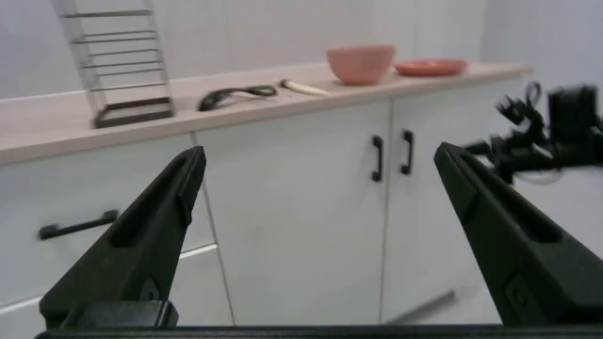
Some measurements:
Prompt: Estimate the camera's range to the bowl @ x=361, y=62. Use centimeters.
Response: about 62.1 cm

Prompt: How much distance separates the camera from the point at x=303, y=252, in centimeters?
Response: about 68.4 cm

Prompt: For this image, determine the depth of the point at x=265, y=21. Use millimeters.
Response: about 1052 mm

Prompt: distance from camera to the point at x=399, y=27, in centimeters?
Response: about 129.0 cm

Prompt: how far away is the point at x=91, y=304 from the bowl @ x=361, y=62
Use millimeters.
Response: about 632 mm

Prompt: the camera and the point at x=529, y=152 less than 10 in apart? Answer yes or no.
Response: no

